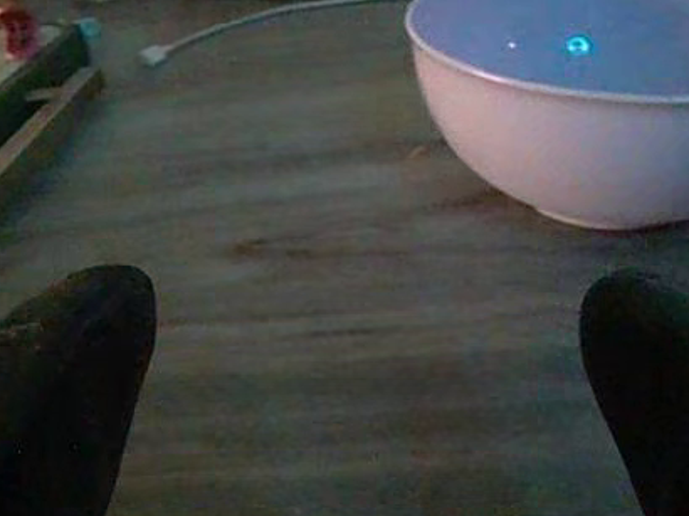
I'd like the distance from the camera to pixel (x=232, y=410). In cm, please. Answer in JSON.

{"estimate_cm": 17.3}

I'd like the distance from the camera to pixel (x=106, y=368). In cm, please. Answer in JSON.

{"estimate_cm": 8.0}

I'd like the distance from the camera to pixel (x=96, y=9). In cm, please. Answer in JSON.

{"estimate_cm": 47.1}

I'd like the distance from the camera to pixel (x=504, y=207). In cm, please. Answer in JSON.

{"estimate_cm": 23.5}

